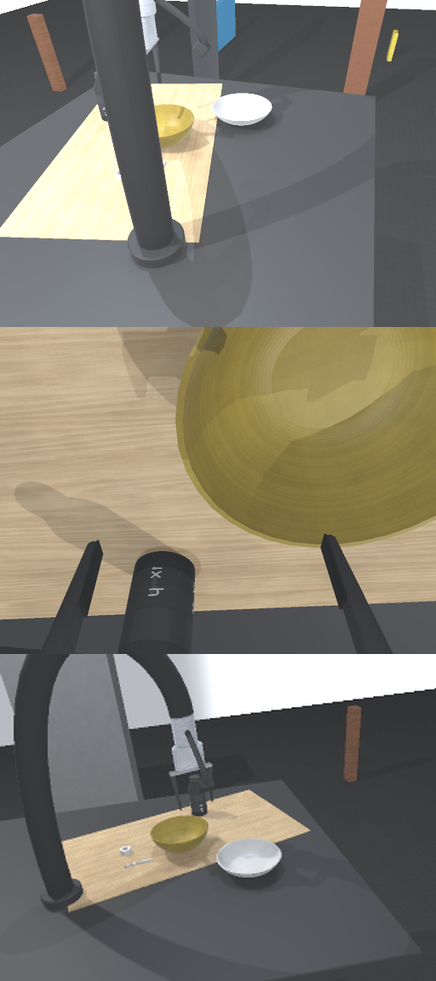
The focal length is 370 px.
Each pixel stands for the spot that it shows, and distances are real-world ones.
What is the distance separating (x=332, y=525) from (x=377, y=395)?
75 millimetres

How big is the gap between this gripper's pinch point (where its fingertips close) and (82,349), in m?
0.122

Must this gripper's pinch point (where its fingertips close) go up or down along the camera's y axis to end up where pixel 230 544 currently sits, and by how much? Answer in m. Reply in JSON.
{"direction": "down", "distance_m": 0.021}

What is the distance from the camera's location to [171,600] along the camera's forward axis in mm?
264

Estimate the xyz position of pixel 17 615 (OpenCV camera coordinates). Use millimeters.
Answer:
(-194, 121, 358)

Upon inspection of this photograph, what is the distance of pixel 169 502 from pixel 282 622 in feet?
0.641

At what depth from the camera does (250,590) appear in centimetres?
33.2

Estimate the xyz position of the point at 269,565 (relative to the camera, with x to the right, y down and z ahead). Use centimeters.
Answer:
(4.3, 6.2, 30.8)

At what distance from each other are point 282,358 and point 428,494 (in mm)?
105

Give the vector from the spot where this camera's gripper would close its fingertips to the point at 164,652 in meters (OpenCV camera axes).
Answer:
(-0.032, 0.083, 0.094)

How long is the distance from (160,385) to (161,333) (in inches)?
1.08

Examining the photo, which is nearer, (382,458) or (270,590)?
(382,458)

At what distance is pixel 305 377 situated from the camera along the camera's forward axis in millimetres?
194

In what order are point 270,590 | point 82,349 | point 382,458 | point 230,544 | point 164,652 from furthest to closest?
point 270,590 > point 230,544 > point 164,652 > point 382,458 > point 82,349

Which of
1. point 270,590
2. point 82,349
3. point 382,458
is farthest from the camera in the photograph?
point 270,590

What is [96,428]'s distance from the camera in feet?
0.719

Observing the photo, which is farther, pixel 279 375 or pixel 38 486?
pixel 38 486

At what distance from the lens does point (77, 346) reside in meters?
0.187

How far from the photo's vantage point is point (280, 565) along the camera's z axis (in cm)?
30.8

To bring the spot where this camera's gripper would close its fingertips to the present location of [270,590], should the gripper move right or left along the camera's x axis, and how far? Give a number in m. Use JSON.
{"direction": "right", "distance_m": 0.049}

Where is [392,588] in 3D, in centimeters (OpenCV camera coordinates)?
(15.6, 8.8, 33.2)

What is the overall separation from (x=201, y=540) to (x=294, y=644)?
200mm

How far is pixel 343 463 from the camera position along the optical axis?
8.65 inches

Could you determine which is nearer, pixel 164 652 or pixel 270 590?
pixel 164 652

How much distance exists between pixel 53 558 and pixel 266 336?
9.30 inches

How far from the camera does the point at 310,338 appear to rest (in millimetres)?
181

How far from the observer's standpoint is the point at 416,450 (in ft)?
0.664
